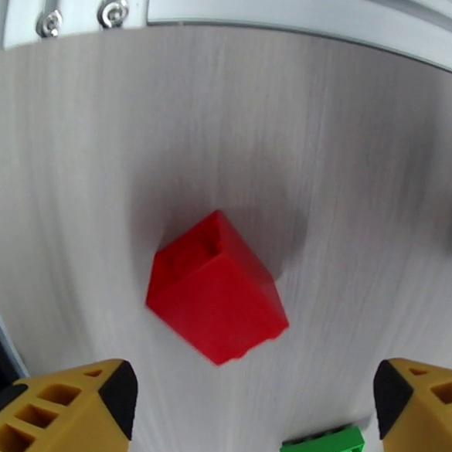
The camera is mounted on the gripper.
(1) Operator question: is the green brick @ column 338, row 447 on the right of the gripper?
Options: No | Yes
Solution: Yes
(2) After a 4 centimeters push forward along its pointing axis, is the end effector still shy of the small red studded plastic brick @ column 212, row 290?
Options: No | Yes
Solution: No
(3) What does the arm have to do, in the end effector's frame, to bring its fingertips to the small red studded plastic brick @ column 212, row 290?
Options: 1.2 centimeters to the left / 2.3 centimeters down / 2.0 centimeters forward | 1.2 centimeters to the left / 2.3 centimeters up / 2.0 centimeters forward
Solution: 1.2 centimeters to the left / 2.3 centimeters up / 2.0 centimeters forward
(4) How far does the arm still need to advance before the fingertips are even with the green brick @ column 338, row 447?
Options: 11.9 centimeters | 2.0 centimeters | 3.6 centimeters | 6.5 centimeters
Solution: 3.6 centimeters
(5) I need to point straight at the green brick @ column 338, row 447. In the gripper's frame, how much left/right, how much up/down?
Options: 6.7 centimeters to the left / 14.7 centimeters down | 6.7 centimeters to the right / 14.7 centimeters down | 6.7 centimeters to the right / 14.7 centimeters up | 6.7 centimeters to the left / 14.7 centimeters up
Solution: 6.7 centimeters to the right / 14.7 centimeters down
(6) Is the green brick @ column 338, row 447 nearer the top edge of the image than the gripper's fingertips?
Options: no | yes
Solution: no
